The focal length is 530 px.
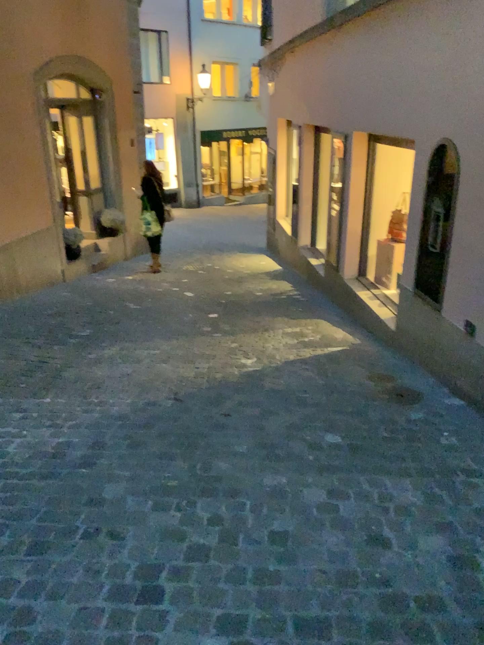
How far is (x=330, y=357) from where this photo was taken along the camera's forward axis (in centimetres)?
414

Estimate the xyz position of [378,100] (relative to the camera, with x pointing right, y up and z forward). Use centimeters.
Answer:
(114, 179, 445)

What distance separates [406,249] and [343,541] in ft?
8.44

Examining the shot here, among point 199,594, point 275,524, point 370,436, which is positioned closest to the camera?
point 199,594

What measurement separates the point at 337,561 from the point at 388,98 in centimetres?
357

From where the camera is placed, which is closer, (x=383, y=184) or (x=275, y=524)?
(x=275, y=524)

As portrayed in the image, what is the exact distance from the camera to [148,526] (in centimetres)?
216

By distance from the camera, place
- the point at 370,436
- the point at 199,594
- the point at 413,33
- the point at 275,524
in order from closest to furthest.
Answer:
the point at 199,594 < the point at 275,524 < the point at 370,436 < the point at 413,33

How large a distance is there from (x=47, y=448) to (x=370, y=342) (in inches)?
107

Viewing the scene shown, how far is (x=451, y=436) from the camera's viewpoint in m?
2.84

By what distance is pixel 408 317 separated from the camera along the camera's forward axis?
4098 millimetres

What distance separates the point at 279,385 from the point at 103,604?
2.04m

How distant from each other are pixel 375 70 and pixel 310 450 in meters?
3.35

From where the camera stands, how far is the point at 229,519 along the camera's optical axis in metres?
2.19

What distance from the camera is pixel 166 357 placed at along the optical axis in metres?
4.23

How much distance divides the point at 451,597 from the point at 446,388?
76.4 inches

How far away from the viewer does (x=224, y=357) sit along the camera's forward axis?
4195mm

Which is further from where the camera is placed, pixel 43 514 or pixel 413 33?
pixel 413 33

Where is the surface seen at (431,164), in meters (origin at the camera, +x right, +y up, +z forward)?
(1.24, 0.99, 3.48)

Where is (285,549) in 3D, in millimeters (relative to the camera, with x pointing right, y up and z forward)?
(164, -874, 1994)

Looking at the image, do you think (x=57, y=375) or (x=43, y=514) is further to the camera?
(x=57, y=375)

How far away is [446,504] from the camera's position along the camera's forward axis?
7.38 ft

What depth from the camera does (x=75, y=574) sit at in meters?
1.90
